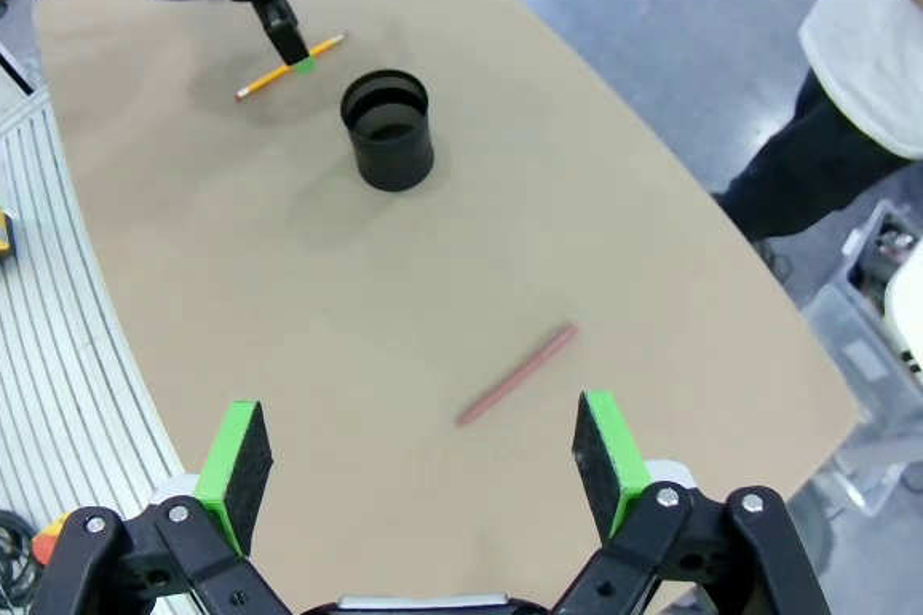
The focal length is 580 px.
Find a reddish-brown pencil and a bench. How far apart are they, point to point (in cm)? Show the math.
Reddish-brown pencil: at (516, 376), depth ≈ 51.1 cm
Bench: at (221, 264), depth ≈ 58.4 cm
Difference across the image ≈ 31.0 cm
Depth difference = 58.4 - 51.1 = 7.3 cm
Total distance = sqrt(difference across the image^2 + depth difference^2) = sqrt(31.0^2 + 7.3^2) = 31.8 cm
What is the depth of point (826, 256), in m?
1.41
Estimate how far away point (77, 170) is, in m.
0.65
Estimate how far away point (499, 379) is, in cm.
51.8
